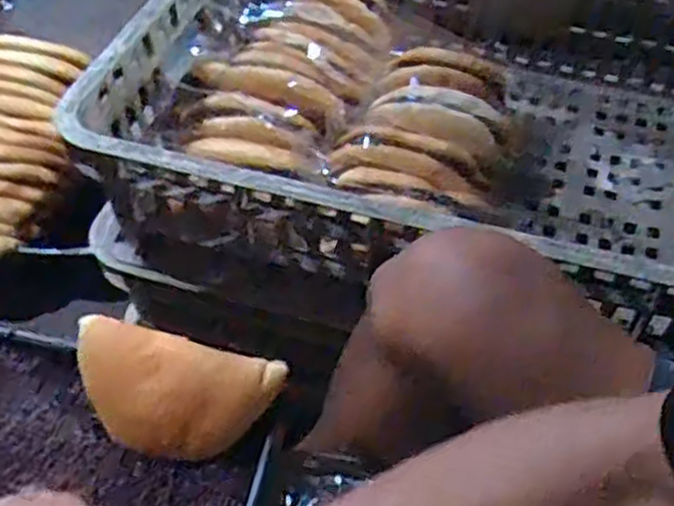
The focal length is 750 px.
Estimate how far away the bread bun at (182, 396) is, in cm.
51.7
